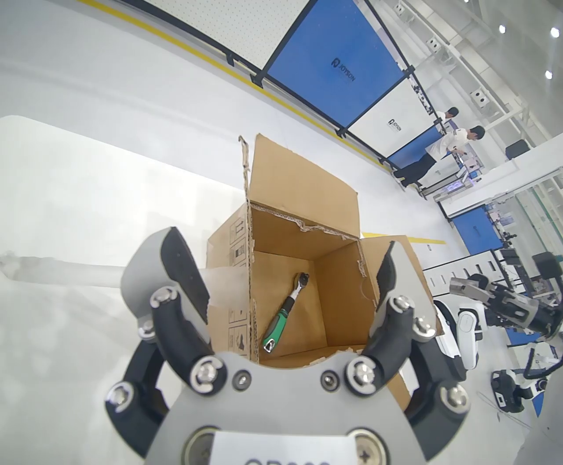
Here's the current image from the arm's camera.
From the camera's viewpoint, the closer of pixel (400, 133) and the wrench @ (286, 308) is the wrench @ (286, 308).
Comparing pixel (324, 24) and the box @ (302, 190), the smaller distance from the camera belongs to the box @ (302, 190).
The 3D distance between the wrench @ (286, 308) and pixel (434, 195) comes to 21.8 feet.
